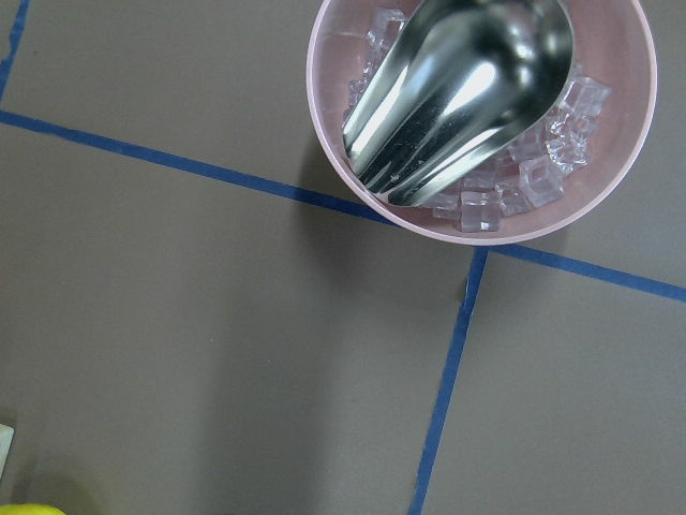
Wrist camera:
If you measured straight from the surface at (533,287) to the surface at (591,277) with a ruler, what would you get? 4.4 cm
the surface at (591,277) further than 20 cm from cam yes
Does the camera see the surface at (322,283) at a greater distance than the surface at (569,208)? yes
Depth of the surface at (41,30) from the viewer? 39.7 cm
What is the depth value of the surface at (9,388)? 38.0 cm
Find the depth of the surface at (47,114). 39.3 cm
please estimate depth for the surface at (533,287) 37.3 cm
